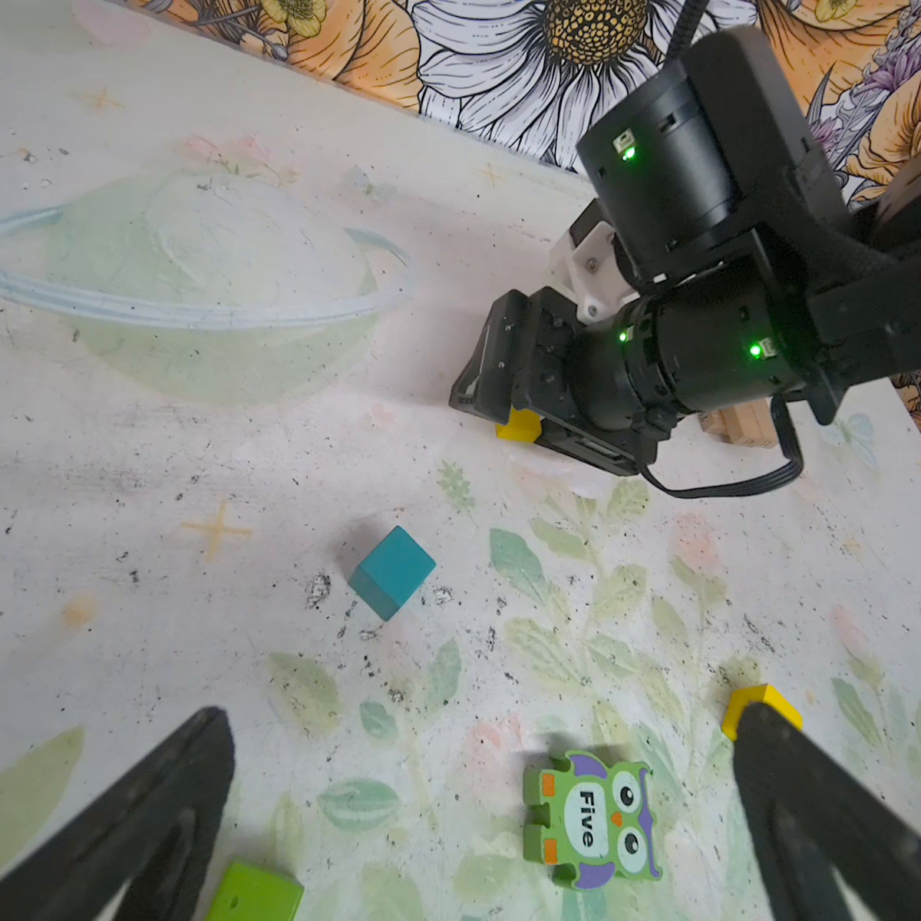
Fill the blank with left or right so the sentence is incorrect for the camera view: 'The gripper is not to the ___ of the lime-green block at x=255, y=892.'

right

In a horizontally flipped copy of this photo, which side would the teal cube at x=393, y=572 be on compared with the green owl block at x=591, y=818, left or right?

right

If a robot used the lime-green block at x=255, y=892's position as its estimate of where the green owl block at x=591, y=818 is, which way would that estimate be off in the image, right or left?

left

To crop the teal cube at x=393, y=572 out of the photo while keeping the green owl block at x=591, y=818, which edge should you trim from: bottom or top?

top

